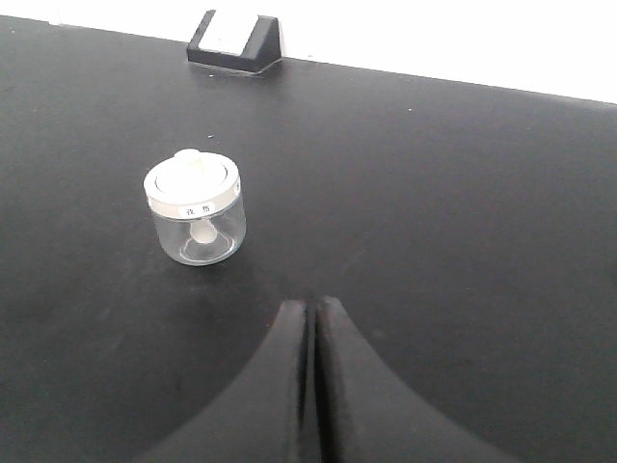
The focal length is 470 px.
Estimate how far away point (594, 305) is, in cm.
39.9
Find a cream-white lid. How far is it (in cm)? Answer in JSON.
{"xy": [194, 183], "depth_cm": 40.1}
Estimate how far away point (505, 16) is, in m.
0.677
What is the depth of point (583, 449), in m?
0.305
